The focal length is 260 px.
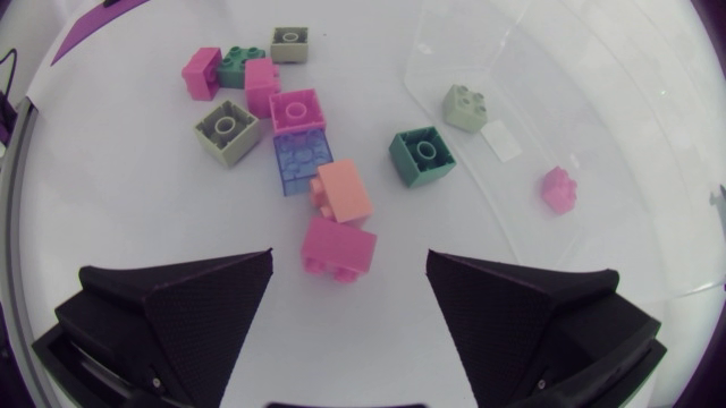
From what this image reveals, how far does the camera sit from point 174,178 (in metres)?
0.141

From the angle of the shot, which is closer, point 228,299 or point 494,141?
point 228,299

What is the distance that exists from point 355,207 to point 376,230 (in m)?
0.036

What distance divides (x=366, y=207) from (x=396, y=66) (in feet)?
0.542

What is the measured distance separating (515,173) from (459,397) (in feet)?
0.600

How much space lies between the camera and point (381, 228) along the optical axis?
0.502ft

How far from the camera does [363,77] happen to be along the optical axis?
0.678 ft

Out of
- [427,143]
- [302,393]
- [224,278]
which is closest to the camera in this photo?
[224,278]

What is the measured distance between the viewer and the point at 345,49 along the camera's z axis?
0.222 metres

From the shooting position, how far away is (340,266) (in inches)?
4.33

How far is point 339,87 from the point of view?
19.6 centimetres

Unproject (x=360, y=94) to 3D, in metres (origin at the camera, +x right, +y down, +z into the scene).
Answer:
(0.006, -0.077, 0.197)

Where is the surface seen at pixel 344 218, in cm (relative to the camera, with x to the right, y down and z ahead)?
(-0.4, 1.3, 11.9)

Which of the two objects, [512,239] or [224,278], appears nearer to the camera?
[224,278]

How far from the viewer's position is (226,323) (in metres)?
0.063

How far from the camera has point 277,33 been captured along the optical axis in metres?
0.191

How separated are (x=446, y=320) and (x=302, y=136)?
12.3 cm

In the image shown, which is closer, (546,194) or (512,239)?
(512,239)

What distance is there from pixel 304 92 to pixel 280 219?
83 mm

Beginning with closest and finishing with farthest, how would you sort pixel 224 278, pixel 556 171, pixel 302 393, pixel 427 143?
pixel 224 278 → pixel 302 393 → pixel 427 143 → pixel 556 171

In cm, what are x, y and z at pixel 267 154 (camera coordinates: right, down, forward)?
(-5.5, -2.4, 16.0)

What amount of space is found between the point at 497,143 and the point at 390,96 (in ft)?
0.344

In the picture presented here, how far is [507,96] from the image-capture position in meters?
0.243
